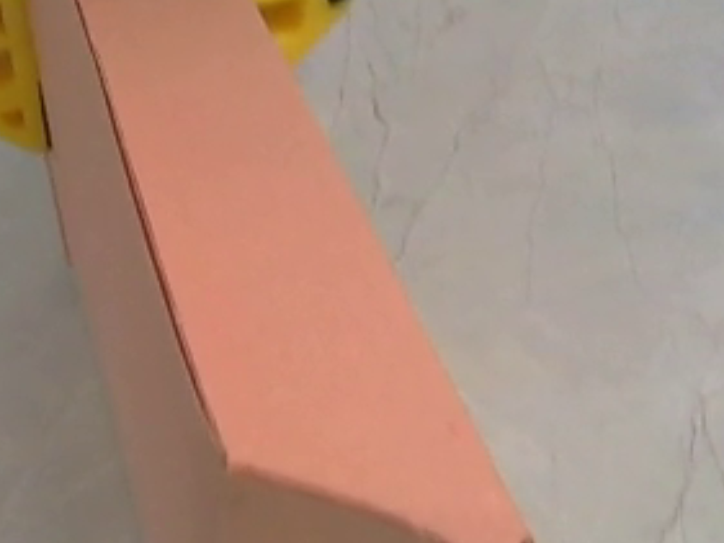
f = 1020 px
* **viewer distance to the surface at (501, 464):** 9.3 in
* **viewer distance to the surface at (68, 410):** 9.7 in
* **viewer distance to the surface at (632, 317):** 10.3 in
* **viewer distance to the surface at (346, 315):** 4.6 in
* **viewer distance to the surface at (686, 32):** 12.9 in
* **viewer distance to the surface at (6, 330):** 10.3 in
